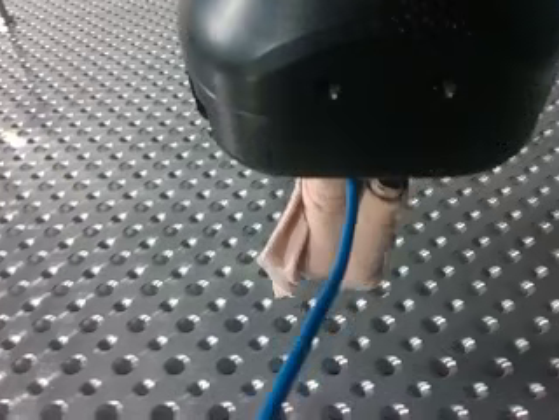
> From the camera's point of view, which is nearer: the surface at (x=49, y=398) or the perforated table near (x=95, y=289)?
The surface at (x=49, y=398).
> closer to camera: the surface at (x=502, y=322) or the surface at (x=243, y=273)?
The surface at (x=502, y=322).
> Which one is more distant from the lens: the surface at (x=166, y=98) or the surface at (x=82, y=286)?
The surface at (x=166, y=98).
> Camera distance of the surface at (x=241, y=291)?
0.234 metres.
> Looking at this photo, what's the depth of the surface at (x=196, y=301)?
0.229 metres.
